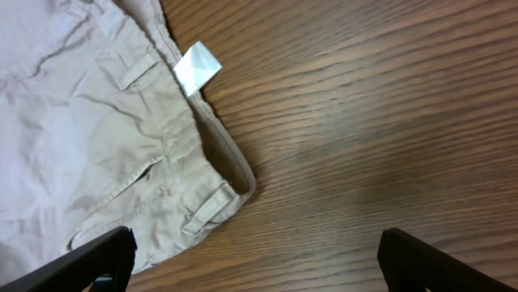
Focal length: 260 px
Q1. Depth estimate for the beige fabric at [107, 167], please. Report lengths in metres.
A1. 0.274 m.

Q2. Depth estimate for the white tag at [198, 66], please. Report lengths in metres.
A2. 0.253 m.

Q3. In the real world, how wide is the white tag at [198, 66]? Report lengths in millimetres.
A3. I'd put it at 42 mm.

